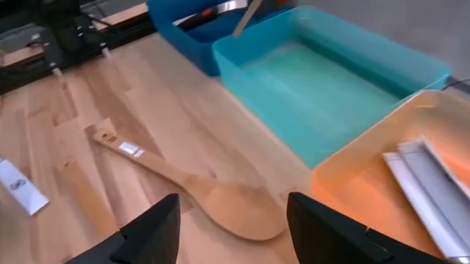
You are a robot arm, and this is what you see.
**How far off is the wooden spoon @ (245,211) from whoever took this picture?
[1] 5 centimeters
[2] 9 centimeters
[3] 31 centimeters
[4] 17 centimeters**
3

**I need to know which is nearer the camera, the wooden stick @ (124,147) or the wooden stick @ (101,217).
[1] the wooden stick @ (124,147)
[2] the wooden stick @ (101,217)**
2

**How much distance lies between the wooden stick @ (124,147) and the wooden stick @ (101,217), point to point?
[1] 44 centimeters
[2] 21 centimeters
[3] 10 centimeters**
3

